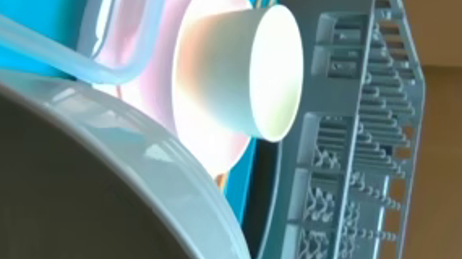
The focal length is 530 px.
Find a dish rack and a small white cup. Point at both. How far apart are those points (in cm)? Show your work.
Dish rack: pixel (333, 225), depth ≈ 47.3 cm
Small white cup: pixel (240, 54), depth ≈ 27.3 cm
Offset across the image ≈ 12.9 cm
Depth offset = 47.3 - 27.3 = 20.0 cm
Distance = √(offset across the image² + depth offset²) = √(12.9² + 20.0²) = 23.8 cm
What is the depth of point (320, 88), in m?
0.489
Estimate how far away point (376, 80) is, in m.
0.697
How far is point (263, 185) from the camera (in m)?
0.499
